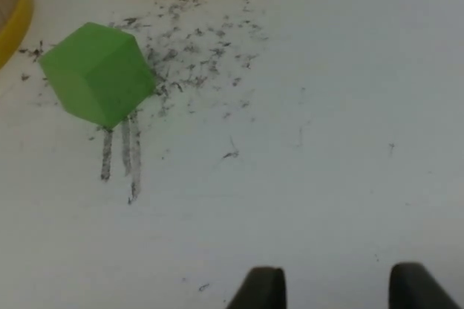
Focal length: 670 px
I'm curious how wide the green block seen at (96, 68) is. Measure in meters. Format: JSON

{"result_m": 0.049}

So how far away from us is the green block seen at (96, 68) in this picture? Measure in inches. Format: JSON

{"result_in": 12.3}

